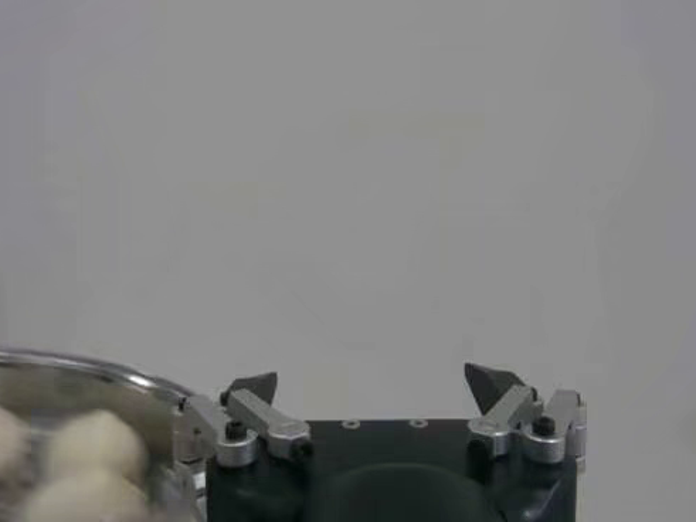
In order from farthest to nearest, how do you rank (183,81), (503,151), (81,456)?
(183,81) → (503,151) → (81,456)

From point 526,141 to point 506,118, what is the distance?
0.038m

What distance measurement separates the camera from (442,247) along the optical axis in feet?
1.889

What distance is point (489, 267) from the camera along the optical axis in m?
0.553

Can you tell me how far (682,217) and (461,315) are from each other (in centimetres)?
25.6

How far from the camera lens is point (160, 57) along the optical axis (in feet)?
2.591

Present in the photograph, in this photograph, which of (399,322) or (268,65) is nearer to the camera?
(399,322)

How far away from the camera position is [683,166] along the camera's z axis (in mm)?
492

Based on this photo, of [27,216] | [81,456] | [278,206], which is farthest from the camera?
[27,216]

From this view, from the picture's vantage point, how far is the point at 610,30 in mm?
523

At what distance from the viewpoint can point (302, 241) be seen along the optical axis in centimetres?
65.2

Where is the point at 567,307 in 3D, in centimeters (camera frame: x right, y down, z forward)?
(24.6, 5.2, 51.8)

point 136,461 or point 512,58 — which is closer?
point 136,461

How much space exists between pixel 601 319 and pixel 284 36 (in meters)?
0.582

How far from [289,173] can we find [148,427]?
384 millimetres

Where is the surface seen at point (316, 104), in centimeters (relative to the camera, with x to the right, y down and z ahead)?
(-4.4, -22.2, 66.9)

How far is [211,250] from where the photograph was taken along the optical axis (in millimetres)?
704

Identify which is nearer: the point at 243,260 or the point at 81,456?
the point at 81,456

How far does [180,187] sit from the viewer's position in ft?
2.431

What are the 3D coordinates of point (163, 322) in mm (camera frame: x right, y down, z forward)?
(-281, 94, 711)

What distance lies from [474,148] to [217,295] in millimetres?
411

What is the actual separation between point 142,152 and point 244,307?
0.331 metres

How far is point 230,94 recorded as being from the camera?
0.729 meters
